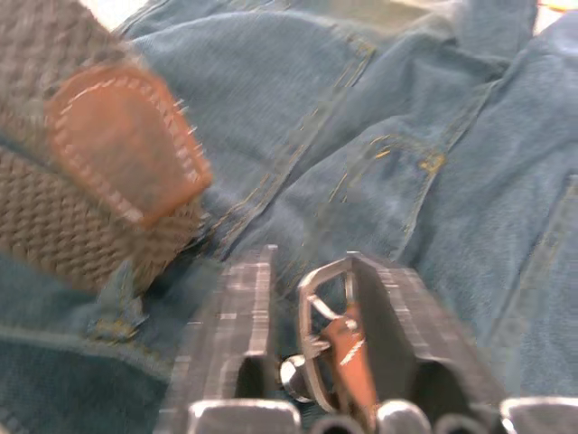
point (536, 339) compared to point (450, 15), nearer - Point (536, 339).
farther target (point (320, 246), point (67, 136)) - Point (320, 246).
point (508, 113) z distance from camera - 210 millimetres.
